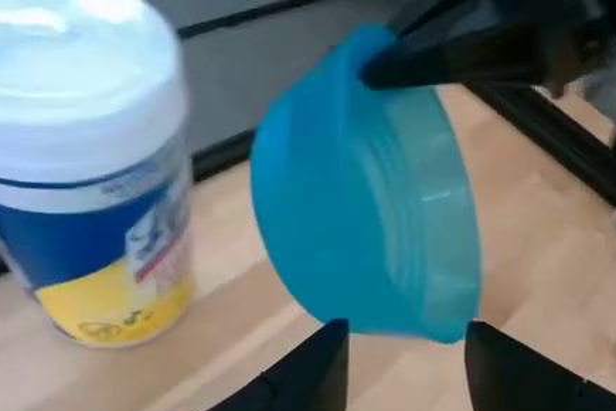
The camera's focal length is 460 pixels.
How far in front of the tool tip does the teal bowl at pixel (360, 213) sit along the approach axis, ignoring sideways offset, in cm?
The teal bowl at pixel (360, 213) is 4.3 centimeters ahead.
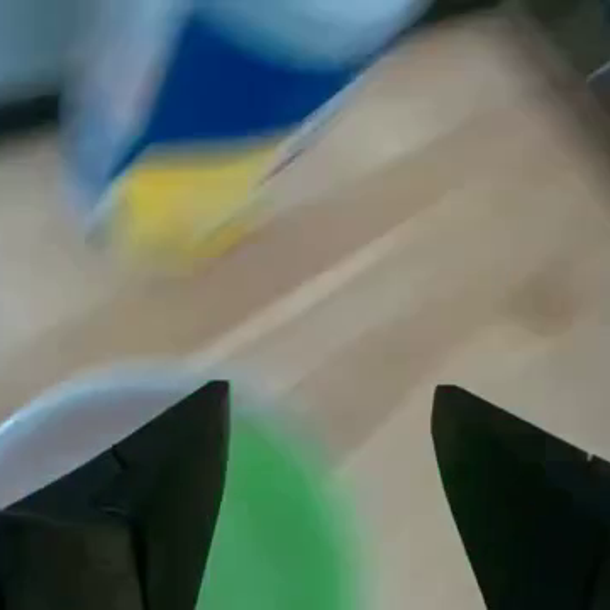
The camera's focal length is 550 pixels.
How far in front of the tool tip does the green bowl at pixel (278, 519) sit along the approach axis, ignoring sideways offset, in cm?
The green bowl at pixel (278, 519) is 10.4 centimeters ahead.
